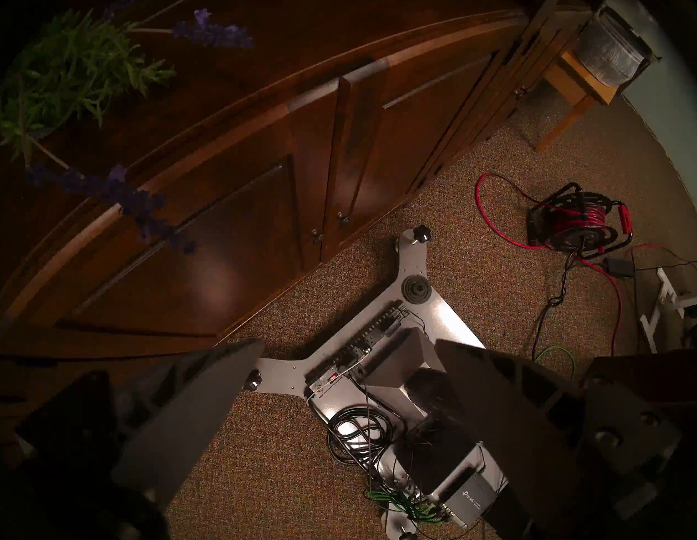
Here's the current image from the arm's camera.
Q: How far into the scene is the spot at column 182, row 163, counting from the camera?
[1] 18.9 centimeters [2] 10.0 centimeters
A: [1]
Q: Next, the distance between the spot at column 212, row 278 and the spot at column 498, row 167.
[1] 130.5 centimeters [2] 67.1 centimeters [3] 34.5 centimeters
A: [1]
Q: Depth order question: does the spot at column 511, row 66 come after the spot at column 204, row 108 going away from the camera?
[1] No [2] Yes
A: [2]
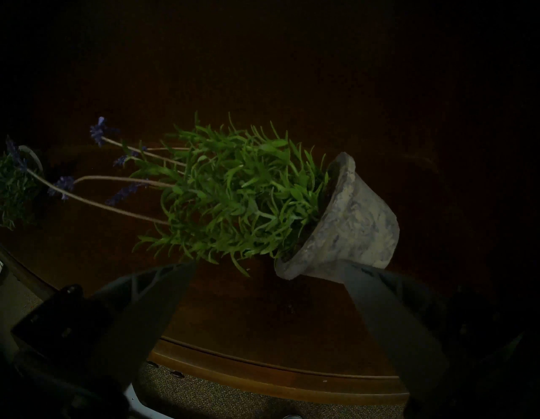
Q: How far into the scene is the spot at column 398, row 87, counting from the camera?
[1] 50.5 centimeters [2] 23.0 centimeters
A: [2]
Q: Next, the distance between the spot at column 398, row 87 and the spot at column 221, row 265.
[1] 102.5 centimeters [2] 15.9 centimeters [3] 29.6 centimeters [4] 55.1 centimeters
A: [3]
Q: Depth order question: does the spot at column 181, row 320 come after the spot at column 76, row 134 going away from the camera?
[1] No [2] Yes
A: [1]
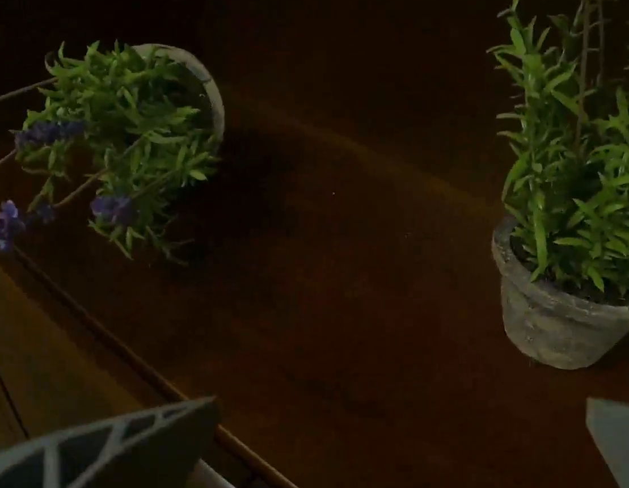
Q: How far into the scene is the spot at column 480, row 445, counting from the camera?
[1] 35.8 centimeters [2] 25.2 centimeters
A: [2]
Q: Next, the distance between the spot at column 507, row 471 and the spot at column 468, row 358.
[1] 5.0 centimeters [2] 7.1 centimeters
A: [2]
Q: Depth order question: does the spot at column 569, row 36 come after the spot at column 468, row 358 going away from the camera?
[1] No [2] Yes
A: [1]
